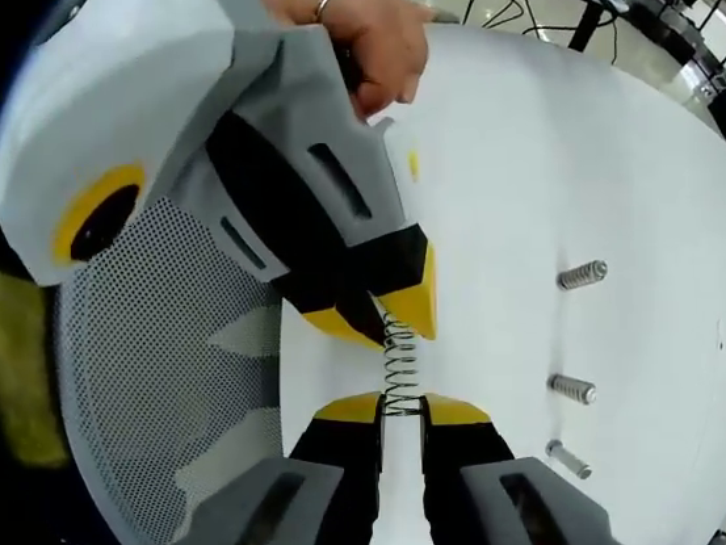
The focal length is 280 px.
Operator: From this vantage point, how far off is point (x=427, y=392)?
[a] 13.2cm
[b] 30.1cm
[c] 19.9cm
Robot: [c] 19.9cm
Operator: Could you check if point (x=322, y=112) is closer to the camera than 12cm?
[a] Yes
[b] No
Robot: [a] Yes
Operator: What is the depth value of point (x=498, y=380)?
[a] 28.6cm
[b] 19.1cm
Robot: [b] 19.1cm
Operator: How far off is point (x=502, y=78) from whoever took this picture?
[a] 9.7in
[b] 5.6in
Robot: [a] 9.7in
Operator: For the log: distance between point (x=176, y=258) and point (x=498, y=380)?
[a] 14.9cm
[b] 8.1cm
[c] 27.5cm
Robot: [c] 27.5cm
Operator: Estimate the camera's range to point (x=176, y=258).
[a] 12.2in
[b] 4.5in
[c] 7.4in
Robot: [c] 7.4in
